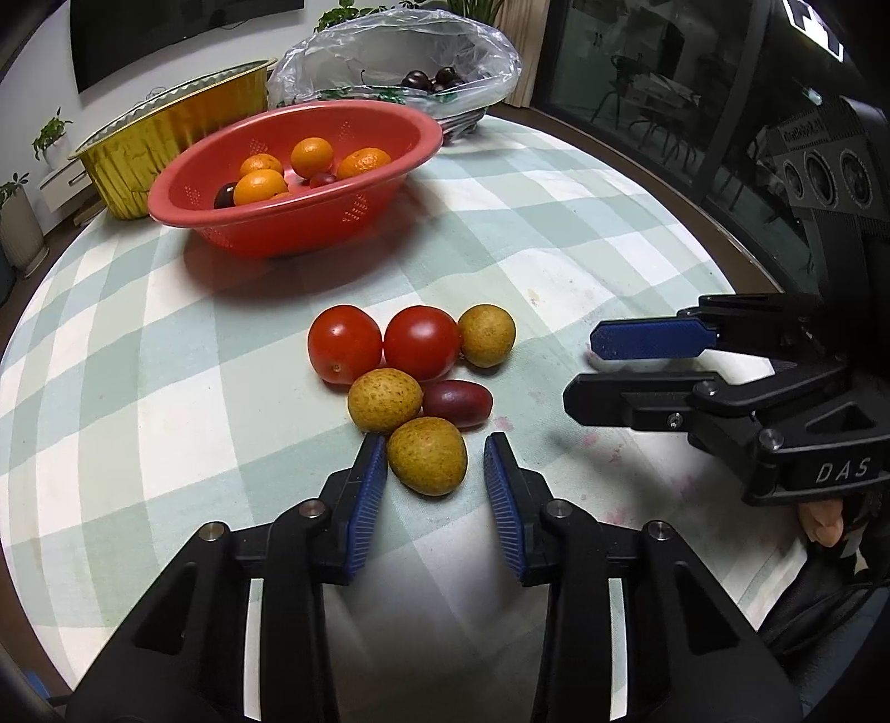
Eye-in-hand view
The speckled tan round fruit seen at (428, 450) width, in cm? Approximately 2.7 centimeters.
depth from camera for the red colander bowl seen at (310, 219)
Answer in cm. Approximately 14.9 centimeters.
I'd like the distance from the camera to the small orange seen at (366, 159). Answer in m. Approximately 0.197 meters.
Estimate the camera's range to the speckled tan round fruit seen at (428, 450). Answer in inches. Approximately 4.2 inches.
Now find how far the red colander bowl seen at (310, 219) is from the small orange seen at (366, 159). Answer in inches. Approximately 3.2 inches.
